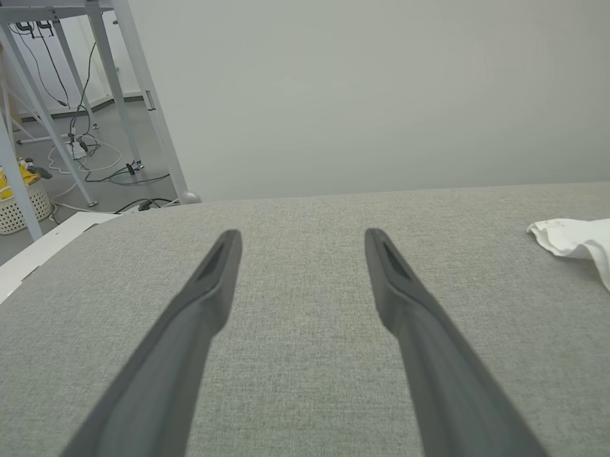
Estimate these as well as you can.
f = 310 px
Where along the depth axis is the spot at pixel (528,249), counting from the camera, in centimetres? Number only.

25.4

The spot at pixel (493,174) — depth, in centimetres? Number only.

57.1

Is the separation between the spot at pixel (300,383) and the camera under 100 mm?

No

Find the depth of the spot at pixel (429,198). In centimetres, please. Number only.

34.4

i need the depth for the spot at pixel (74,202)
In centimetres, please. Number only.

118.7

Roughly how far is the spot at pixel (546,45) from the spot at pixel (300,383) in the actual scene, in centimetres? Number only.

56.7

